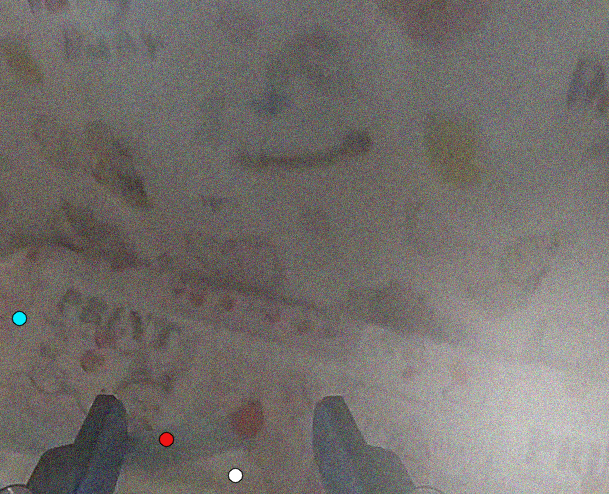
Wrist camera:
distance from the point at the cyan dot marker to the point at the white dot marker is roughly 11 centimetres
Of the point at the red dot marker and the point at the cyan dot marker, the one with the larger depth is the point at the cyan dot marker.
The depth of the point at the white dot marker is 13 centimetres.
